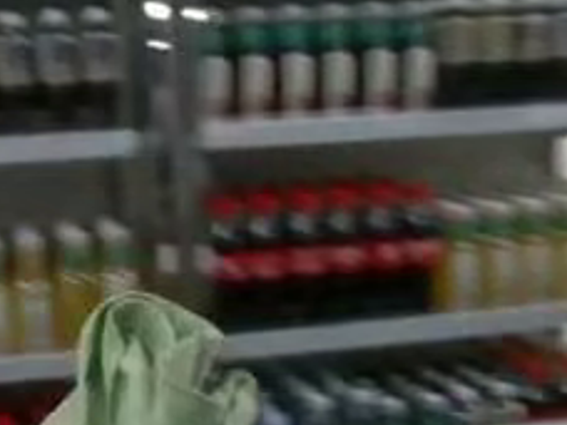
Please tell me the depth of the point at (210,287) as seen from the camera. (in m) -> About 1.29 m
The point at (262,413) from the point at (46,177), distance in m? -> About 0.62 m
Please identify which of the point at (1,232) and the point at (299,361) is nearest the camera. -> The point at (1,232)
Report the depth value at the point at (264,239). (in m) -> About 1.44 m
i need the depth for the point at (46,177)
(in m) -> About 1.58 m
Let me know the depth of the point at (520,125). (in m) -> About 1.57 m
